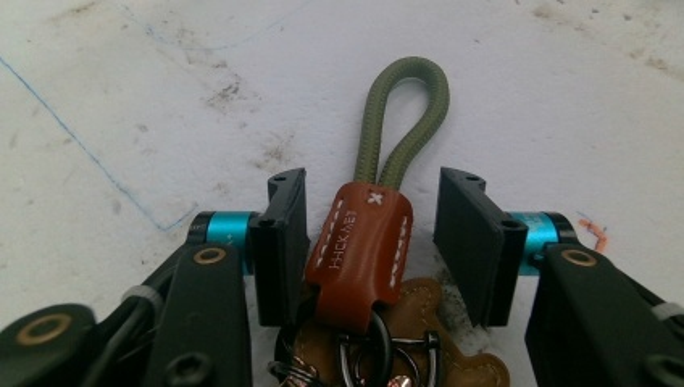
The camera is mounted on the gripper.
With the gripper opened to 4 centimetres, will the brown tag @ [355, 266] fit between the fingers? (Y/N) -> Y
I need the length of the brown tag @ [355, 266]. -> 4.0 centimetres
Let me know the depth of the brown tag @ [355, 266]. -> 8.8 centimetres
